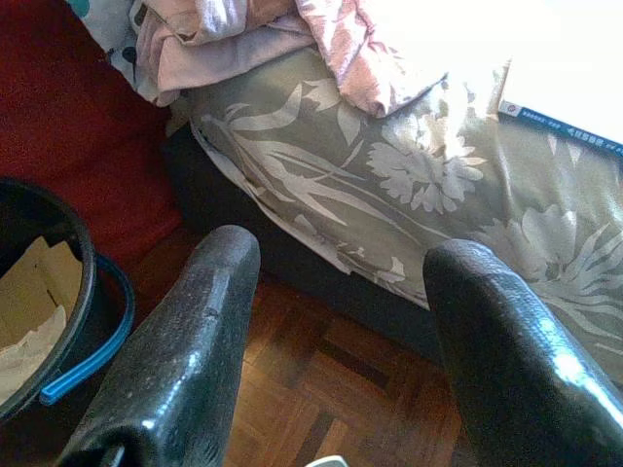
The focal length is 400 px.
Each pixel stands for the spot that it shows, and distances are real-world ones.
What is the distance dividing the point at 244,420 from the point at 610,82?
61.8cm

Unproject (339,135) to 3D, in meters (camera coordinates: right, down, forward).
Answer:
(0.027, -0.098, 0.388)

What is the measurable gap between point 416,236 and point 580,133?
17.4 cm

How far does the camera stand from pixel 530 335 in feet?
0.20

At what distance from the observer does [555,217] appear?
338mm

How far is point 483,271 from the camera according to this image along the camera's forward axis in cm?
7.8

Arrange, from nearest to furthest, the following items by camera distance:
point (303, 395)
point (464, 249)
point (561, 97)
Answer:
point (464, 249), point (561, 97), point (303, 395)

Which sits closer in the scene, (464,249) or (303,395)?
(464,249)

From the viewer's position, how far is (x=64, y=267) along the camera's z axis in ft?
1.53

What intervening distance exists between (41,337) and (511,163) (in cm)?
54.1

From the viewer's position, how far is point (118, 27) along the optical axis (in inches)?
16.07

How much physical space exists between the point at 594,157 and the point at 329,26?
0.851 ft

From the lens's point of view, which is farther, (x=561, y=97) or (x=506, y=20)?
(x=506, y=20)

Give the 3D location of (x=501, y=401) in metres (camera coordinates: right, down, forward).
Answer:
(0.032, 0.028, 0.064)

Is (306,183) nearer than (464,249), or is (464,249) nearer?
(464,249)

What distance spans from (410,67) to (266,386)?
0.49m

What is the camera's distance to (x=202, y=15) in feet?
1.08

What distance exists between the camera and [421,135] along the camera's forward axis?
0.36 meters

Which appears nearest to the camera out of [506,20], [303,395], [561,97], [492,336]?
[492,336]

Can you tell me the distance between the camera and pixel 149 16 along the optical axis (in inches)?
15.01

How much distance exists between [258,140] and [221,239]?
36.4cm

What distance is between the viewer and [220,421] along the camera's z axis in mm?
68

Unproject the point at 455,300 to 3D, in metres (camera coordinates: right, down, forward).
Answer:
(0.031, 0.014, 0.085)
